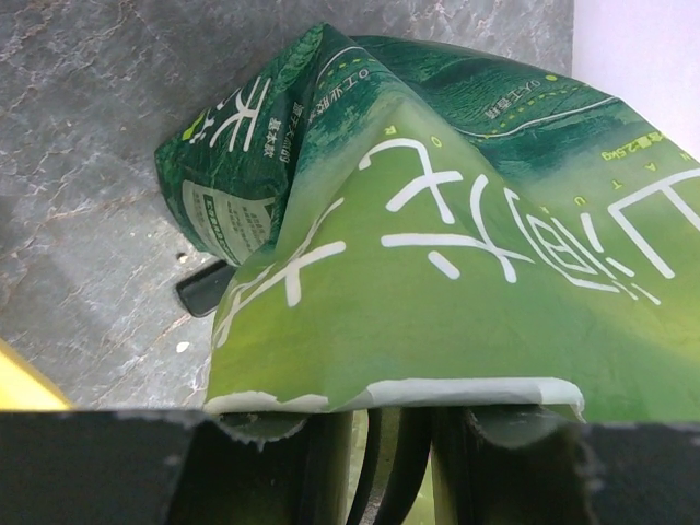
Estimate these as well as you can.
the point at column 648, row 151 range from camera - 15 cm
the point at column 265, row 306 camera distance - 9 cm
measured depth of the point at column 232, row 76 - 25 cm
direct distance the point at column 232, row 76–the point at column 494, row 288 - 20 cm
Euclidean the point at column 648, row 151–the point at column 649, row 30 - 42 cm
